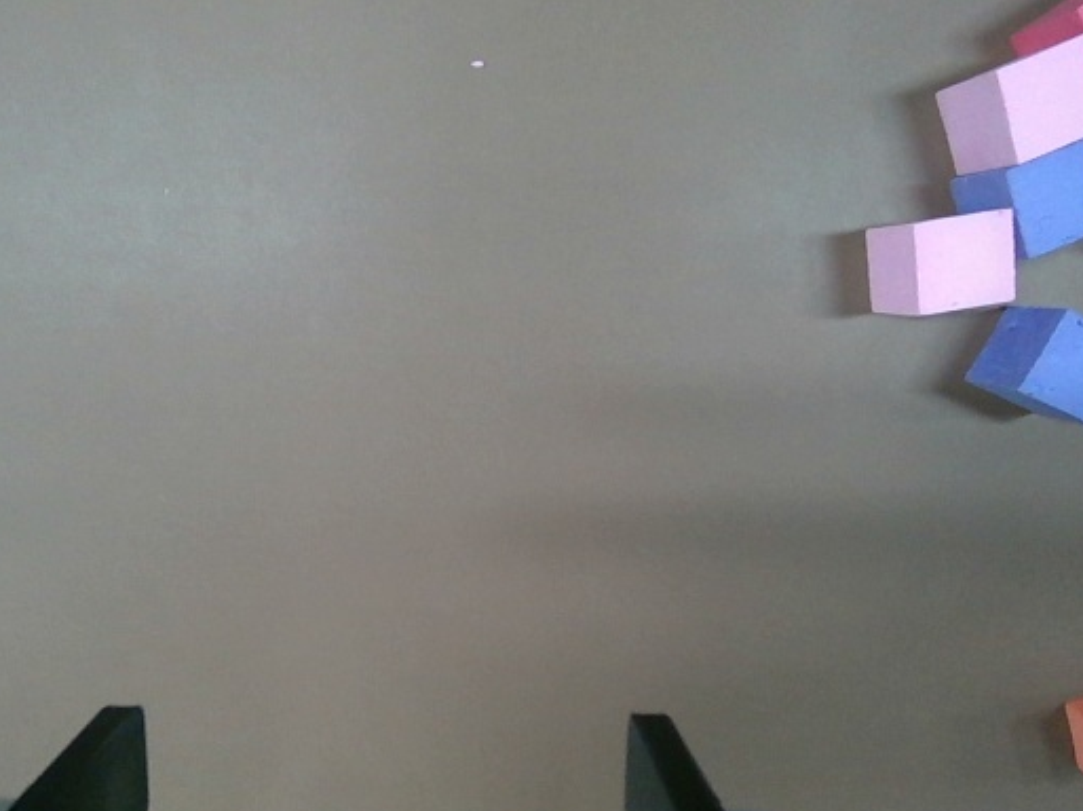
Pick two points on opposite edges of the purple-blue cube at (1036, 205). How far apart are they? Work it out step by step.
Actual size ≈ 5.9 cm
Opposite edges: (1024, 163), (1050, 250)
Size in pixels = √((1050 − 1024)² + (250 − 163)²) = 91 px
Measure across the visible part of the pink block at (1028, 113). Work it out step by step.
Actual size ≈ 6.1 cm
Opposite edges: (1008, 63), (1044, 153)
Size in pixels = √((1044 − 1008)² + (153 − 63)²) = 97 px
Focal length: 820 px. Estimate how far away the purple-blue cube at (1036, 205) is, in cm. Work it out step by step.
Distance from the camera = focal length × actual size ÷ size in pixels = 820 × 5.9 ÷ 91 = 53.2 cm
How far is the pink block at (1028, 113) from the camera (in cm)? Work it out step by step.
Distance from the camera = focal length × actual size ÷ size in pixels = 820 × 6.1 ÷ 97 = 51.6 cm
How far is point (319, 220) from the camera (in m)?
0.582
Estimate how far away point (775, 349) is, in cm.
59.9
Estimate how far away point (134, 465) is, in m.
0.618
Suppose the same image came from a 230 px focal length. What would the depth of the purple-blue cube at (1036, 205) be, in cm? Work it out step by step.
Distance from the camera = focal length × actual size ÷ size in pixels = 230 × 5.9 ÷ 91 = 14.9 cm
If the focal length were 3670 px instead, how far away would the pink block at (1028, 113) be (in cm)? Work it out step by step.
Distance from the camera = focal length × actual size ÷ size in pixels = 3670 × 6.1 ÷ 97 = 230.8 cm
